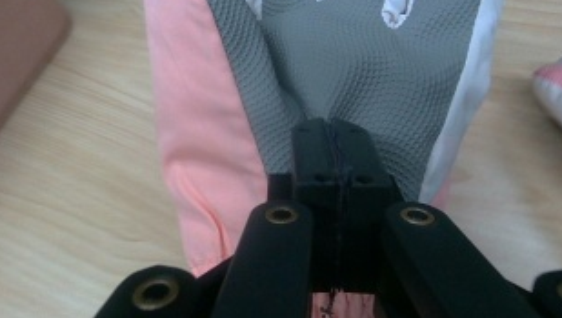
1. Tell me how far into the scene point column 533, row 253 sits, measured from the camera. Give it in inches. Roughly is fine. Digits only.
7
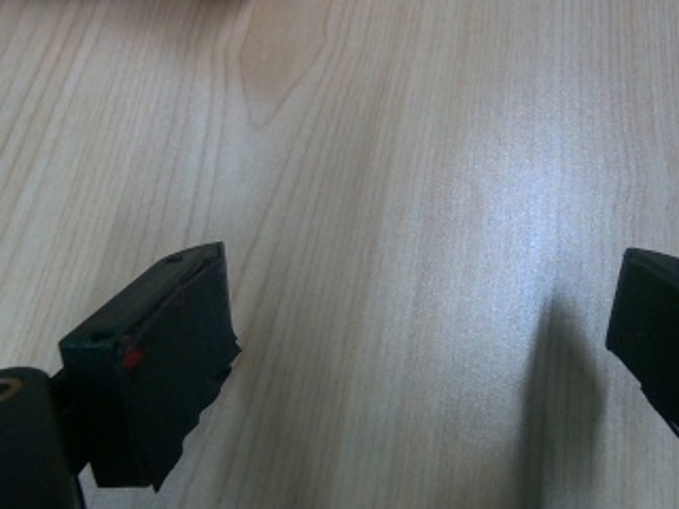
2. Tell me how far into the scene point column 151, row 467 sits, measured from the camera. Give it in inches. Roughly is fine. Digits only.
3
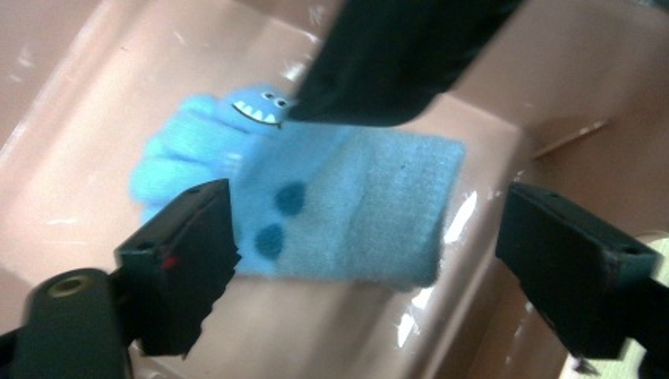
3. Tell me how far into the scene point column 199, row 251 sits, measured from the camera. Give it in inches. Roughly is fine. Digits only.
3
